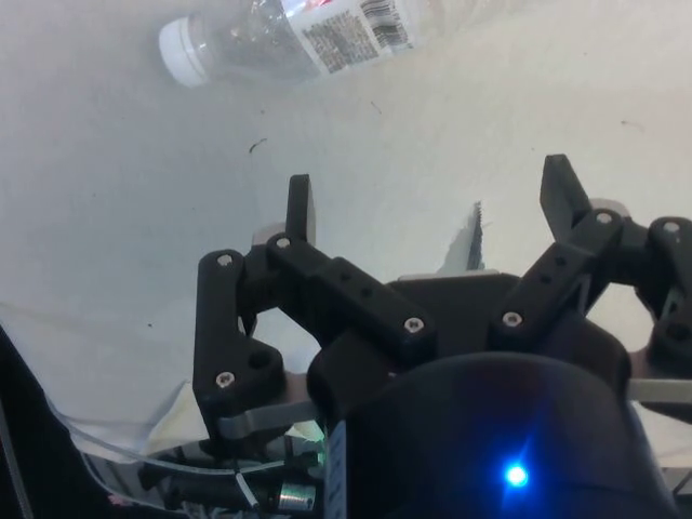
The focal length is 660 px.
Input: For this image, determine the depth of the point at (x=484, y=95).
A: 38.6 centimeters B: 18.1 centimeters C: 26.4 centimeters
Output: A
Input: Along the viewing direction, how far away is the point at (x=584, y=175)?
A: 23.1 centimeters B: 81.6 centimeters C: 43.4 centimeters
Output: C
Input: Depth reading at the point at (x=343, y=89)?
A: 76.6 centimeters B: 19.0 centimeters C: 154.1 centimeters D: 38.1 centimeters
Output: D
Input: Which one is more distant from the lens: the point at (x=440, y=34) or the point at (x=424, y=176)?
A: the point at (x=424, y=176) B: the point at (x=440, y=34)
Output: A
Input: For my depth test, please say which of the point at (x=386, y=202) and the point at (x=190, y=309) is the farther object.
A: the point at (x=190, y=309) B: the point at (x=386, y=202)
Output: A
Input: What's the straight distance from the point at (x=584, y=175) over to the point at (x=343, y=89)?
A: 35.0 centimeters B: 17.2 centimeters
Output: B
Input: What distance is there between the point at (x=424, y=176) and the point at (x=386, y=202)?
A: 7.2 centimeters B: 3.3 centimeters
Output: B
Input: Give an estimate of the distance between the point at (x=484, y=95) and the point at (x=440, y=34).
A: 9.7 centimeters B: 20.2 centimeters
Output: A
